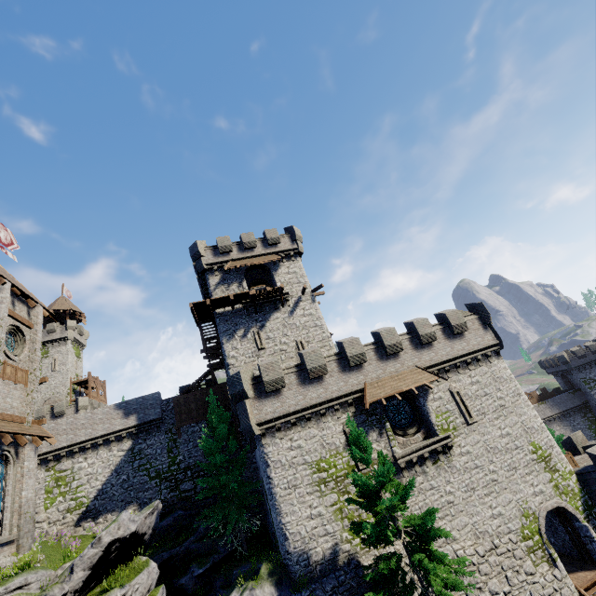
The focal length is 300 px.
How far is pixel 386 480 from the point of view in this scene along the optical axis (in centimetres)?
1410

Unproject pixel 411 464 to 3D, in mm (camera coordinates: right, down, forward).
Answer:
(7107, 10442, 18719)

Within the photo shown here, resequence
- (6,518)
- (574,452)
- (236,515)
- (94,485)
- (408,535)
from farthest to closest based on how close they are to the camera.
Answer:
(94,485) > (574,452) > (236,515) > (6,518) > (408,535)

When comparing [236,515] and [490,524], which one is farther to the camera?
[236,515]

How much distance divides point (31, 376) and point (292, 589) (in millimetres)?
19827

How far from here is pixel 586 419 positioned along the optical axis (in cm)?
5591

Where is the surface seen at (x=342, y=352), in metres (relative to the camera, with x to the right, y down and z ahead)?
(3.15, 3.88, 21.23)

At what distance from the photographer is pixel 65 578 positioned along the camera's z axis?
46.9 feet

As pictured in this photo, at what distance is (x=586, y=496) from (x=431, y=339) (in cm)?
1339

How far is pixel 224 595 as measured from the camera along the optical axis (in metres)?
17.4

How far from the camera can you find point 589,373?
56.4 meters

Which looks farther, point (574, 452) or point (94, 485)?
point (94, 485)

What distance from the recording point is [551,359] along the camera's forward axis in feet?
201

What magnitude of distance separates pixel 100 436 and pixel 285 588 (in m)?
21.9

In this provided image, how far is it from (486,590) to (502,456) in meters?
7.30

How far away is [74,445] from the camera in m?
27.2

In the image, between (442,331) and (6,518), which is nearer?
(6,518)

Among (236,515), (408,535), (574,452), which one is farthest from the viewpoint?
(574,452)

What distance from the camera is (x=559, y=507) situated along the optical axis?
19.2 metres

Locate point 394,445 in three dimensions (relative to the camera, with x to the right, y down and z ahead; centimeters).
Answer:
(612, 937, 1892)

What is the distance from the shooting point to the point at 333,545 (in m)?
16.2

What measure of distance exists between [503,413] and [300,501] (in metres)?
15.5

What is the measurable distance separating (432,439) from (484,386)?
6137 mm
